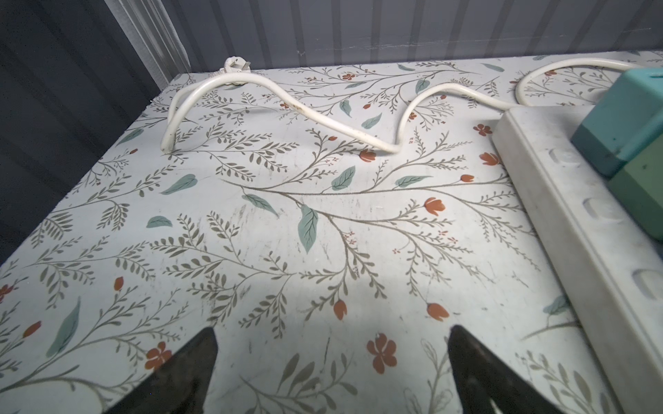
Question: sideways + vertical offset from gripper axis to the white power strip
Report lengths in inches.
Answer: For a straight-on approach to the white power strip, shift the end effector 5.5 inches to the right and 0.5 inches up.

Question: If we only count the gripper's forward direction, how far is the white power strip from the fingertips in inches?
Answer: The fingertips would draw even with the white power strip after a forward move of 1.3 inches.

